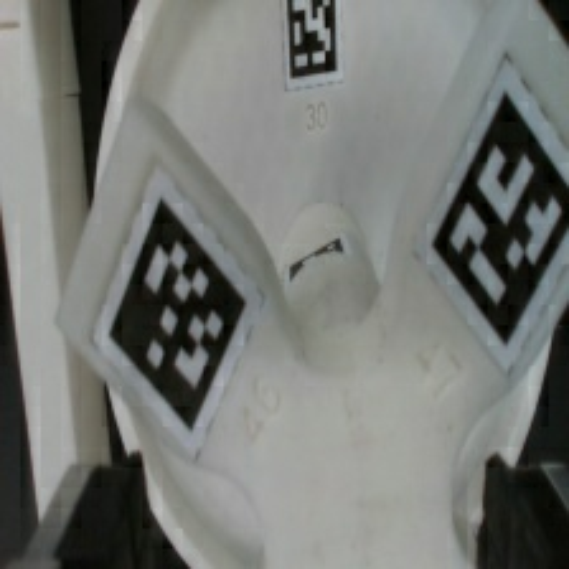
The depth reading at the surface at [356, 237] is one hundred seventy-five millimetres.
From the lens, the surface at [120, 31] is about one hundred seventy-seven millimetres away.
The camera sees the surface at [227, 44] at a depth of one hundred seventy-three millimetres.
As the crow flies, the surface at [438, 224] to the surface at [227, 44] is one hundred twenty-three millimetres.
